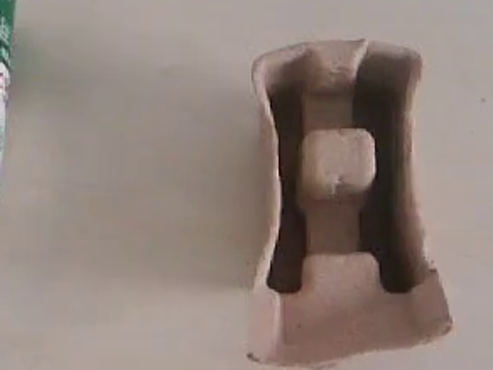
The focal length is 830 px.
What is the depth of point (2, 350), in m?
0.34
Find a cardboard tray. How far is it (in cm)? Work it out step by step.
Location: (340, 210)
Edges: (350, 41), (350, 355)
Span in pixels = 355 − 41 = 314 px
Real span ≈ 11.7 cm
Depth = focal length × real span ÷ span in pixels = 830 × 11.7 ÷ 314 = 30.9 cm
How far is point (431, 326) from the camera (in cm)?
26.7
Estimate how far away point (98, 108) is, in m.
0.36
